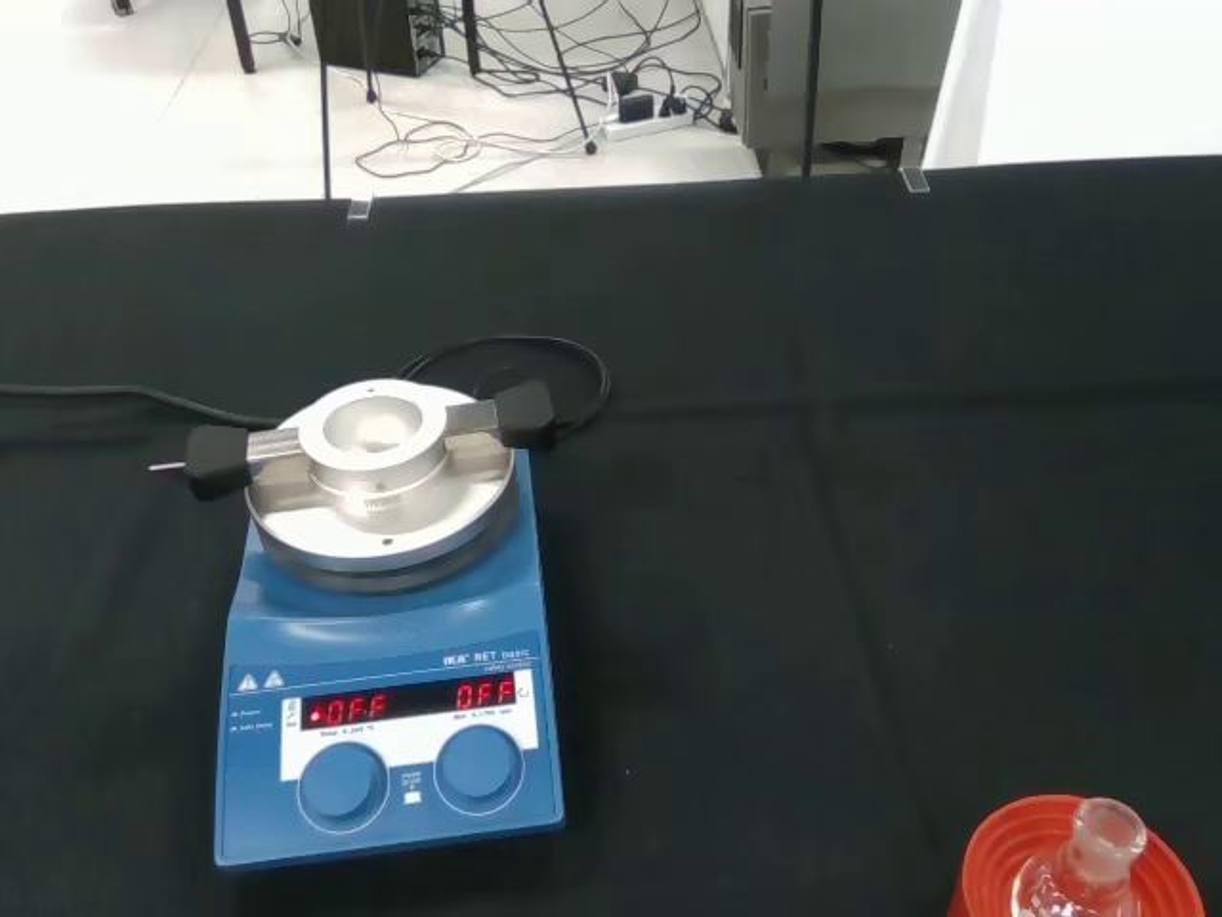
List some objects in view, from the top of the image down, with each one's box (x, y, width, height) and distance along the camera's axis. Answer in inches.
1. white power strip: [603, 97, 92, 44], 110.6 in
2. red plastic container: [949, 795, 256, 122], 19.8 in
3. clear glass flask: [1012, 799, 136, 118], 17.8 in

